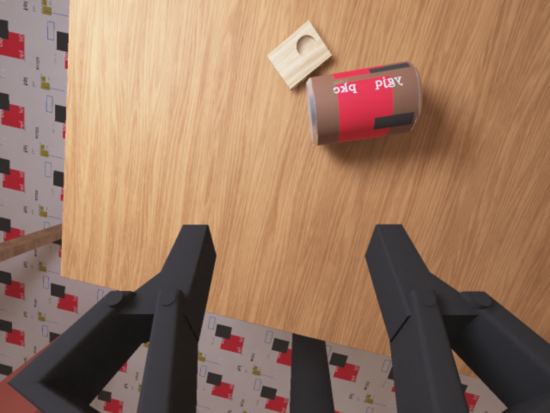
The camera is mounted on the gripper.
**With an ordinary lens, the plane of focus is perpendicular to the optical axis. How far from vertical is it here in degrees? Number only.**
77

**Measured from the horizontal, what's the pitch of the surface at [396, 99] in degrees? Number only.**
5

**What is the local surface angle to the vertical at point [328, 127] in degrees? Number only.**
56

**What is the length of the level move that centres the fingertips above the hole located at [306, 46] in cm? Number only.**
15

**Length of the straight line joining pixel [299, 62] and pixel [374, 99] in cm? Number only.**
11

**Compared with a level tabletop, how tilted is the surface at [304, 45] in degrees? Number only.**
0

